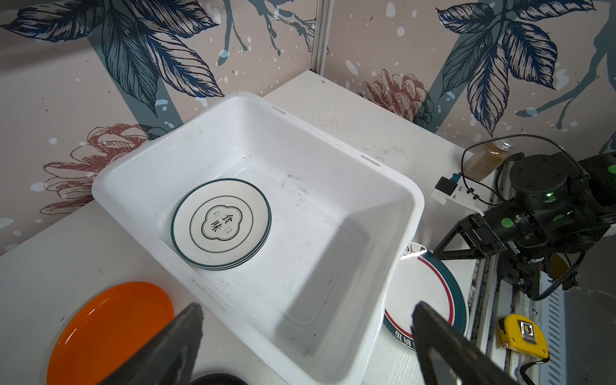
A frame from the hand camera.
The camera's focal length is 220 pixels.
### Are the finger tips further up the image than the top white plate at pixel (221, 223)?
no

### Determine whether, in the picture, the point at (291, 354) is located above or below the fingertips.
below

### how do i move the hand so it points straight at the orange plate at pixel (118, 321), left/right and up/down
left: 28.4 cm; down: 23.2 cm

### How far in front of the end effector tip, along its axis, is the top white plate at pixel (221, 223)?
29.8 cm

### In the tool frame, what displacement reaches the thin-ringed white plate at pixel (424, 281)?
right: 23.1 cm; down: 25.0 cm; forward: 23.4 cm

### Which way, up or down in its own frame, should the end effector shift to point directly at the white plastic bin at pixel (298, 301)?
down

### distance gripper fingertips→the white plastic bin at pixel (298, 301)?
31.5 cm

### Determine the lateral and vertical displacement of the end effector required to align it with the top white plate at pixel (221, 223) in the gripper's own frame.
left: 16.5 cm; down: 16.6 cm

